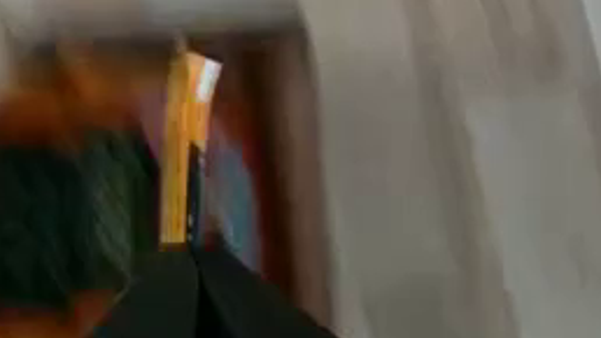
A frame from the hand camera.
Q: Guess how far the spot at pixel (x=92, y=120) is from the lens. Answer in cm.
A: 17.0
Q: Camera distance of the spot at pixel (x=45, y=173) in cm?
A: 16.6
Q: Please estimate how far the spot at pixel (x=138, y=297) lies from the spot at pixel (x=511, y=248). Answer in cm.
A: 18.6
Q: Guess how far the spot at pixel (x=138, y=297) is from the lens. Answer in cm.
A: 8.4
Q: Does the spot at pixel (x=408, y=294) sit beyond the 60 cm mark from the camera? Answer yes or no.
A: No
Q: Depth comparison between the spot at pixel (x=301, y=325) and the spot at pixel (x=511, y=248): which is farther?
A: spot at pixel (x=511, y=248)
Q: Estimate how far the spot at pixel (x=408, y=294) lies from the spot at pixel (x=45, y=173) in the physical scene. Answer in cm.
A: 12.5
Q: Estimate how far the spot at pixel (x=301, y=325) lies from the spot at pixel (x=92, y=120) in the physical scene. Answer in cm.
A: 10.5
